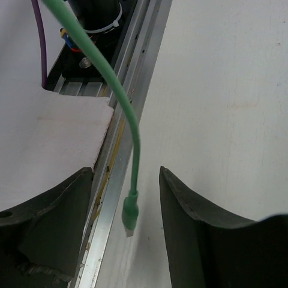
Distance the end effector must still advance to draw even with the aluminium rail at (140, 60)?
0.199 m.

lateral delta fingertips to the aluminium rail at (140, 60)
Right by 0.013 m.

